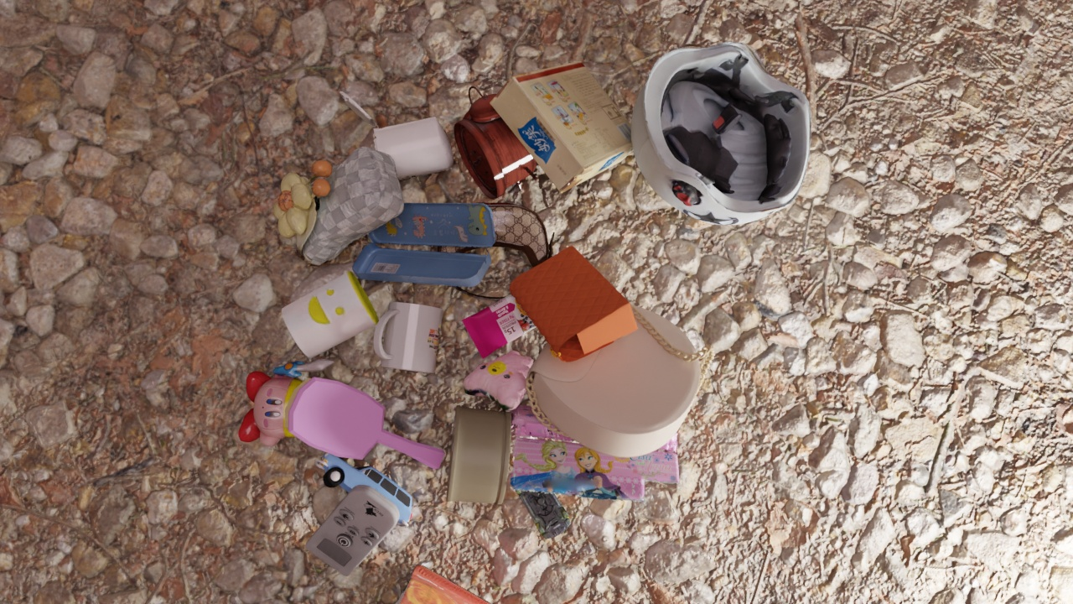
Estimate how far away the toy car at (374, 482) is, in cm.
105.2
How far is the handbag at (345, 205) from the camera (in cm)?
102.4
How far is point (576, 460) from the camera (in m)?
1.008
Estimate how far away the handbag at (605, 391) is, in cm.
102.8
